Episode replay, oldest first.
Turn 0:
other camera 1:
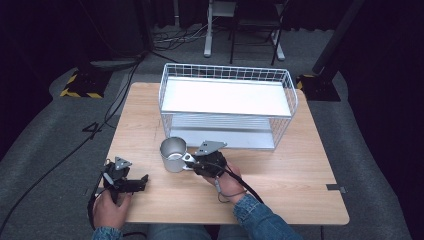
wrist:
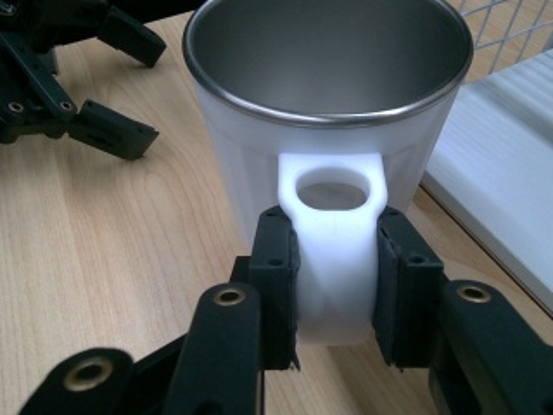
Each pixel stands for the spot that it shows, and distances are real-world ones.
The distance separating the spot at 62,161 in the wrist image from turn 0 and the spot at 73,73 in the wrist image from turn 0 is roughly 9.3 centimetres.
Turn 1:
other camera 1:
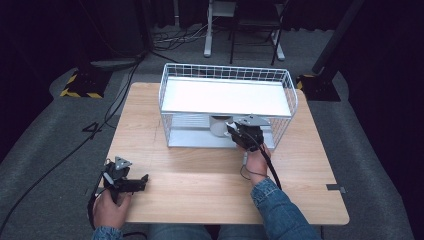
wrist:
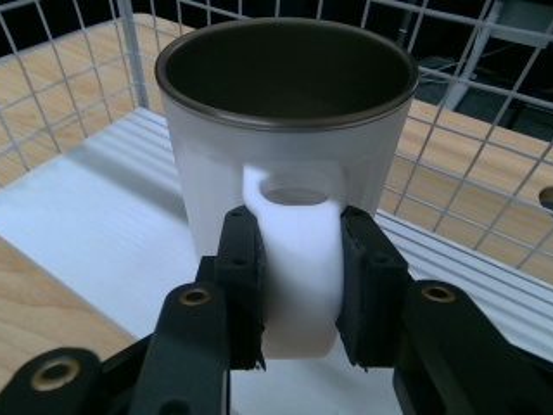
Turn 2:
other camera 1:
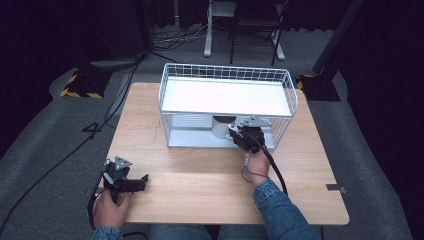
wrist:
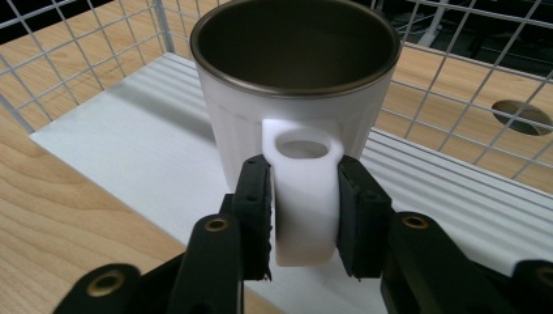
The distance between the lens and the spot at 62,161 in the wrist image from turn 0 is 22.8 centimetres.
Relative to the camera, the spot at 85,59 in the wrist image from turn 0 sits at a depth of 29.2 centimetres.
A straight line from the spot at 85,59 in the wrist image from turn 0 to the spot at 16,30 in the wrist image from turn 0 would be 10.5 centimetres long.
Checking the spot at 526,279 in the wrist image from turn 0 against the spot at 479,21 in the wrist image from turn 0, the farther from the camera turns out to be the spot at 479,21 in the wrist image from turn 0.
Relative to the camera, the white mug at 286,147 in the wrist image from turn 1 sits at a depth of 8.2 centimetres.
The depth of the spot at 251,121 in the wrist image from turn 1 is 7.8 centimetres.
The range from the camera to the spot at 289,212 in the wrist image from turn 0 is 7.9 centimetres.
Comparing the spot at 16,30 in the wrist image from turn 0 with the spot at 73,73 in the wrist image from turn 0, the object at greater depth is the spot at 73,73 in the wrist image from turn 0.
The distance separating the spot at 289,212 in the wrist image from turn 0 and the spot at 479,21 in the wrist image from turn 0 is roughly 31.8 centimetres.
